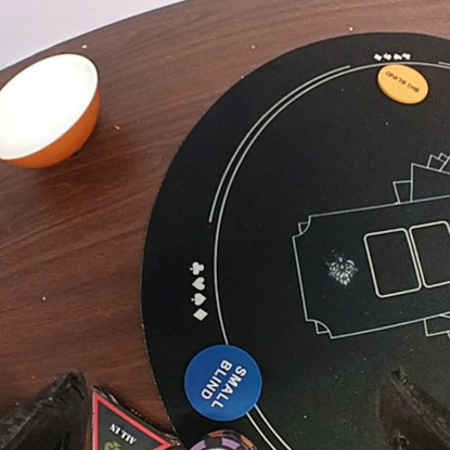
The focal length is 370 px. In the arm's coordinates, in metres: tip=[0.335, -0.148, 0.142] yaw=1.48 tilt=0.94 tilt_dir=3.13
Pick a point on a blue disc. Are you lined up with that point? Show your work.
Blue disc: pixel (223, 382)
Spot straight below the gripper: (256, 395)
Offset right in the image ≈ -0.020 m
Offset up in the image ≈ 0.008 m
Image right, in the arm's axes = (cos(yaw), sin(yaw)) = (cos(1.48), sin(1.48)) = (0.091, 0.996)
Image up, in the arm's axes = (-sin(yaw), cos(yaw)) = (-0.996, 0.091)
Move = offset right × image right + offset up × image up = -0.020 × (0.091, 0.996) + 0.008 × (-0.996, 0.091) = (-0.010, -0.019) m
Target = tip + move = (0.335, -0.148) + (-0.010, -0.019) = (0.325, -0.167) m
Distance to move = √((-0.010)² + (-0.019)²) = 0.021 m
Lined up (within 0.02 m)? 0.021 ≥ 0.02, so no
